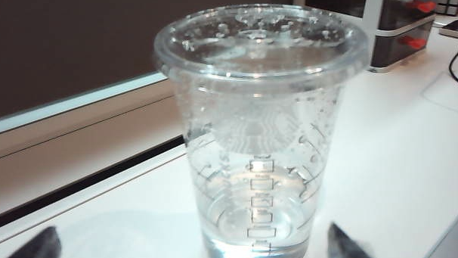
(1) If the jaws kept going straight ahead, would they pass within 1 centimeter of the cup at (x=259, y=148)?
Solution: no
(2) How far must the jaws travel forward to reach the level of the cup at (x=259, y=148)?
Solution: about 5.9 centimeters
